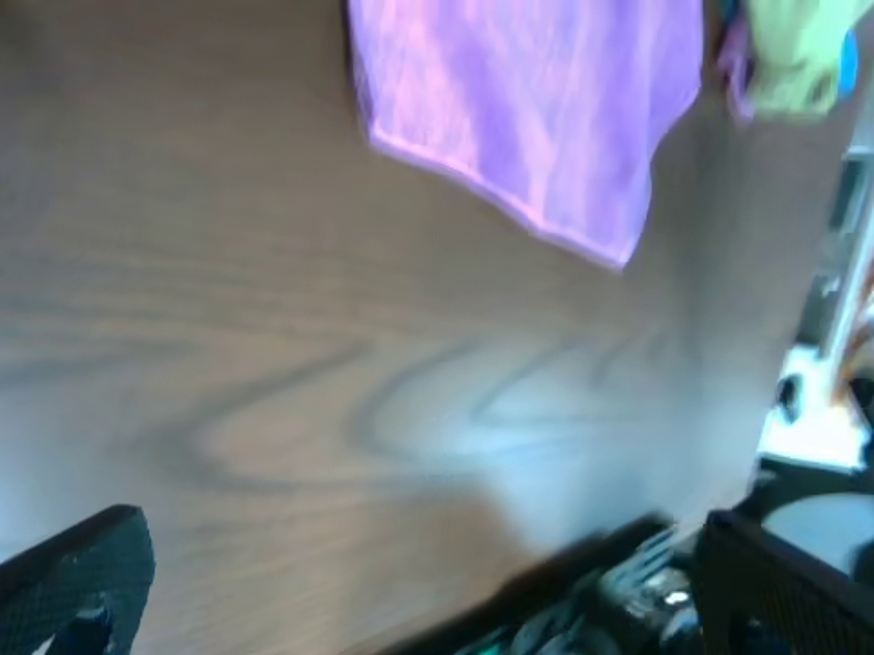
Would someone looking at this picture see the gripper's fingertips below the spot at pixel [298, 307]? yes
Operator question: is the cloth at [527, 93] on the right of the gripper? yes
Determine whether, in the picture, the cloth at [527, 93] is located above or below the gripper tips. above
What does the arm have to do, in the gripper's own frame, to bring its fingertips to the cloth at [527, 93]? right by 6.0 centimetres / up by 4.6 centimetres / forward by 27.0 centimetres
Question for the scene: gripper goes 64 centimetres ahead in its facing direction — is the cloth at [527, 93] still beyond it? no
